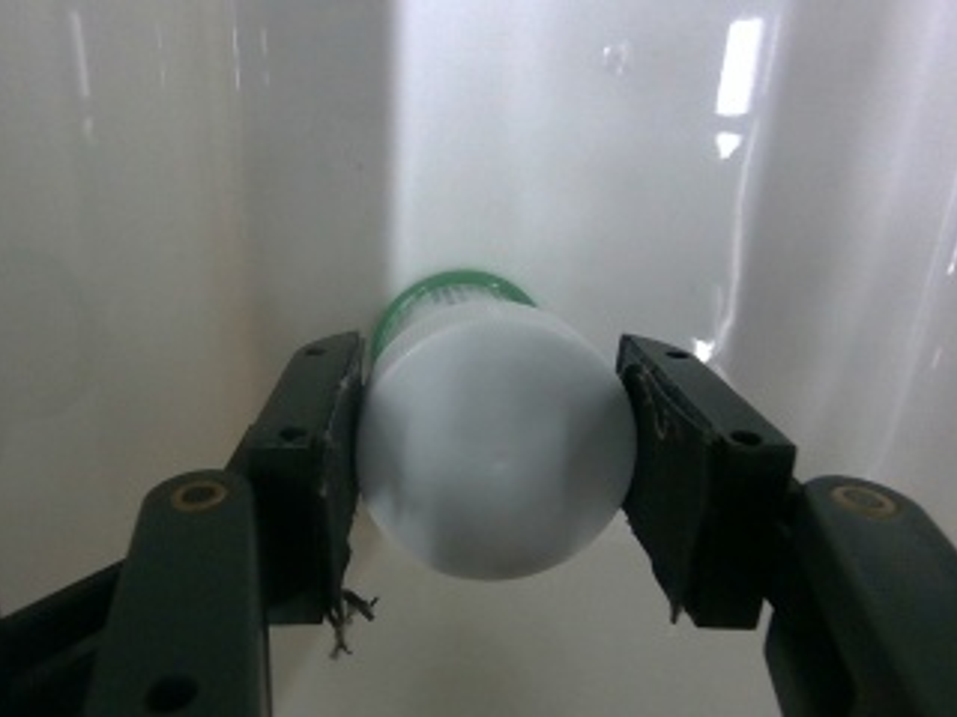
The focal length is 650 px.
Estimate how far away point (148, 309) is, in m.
0.147
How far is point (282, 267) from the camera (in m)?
0.144
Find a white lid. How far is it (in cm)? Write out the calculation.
Position in the image: (497, 428)
Edge pixels: (496, 303), (496, 578)
Span in the image = 578 - 303 = 275 px
Real span ≈ 3.8 cm
Distance = focal length * real span / span in the image = 650 * 3.8 / 275 = 9.0 cm
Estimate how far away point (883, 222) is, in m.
0.138
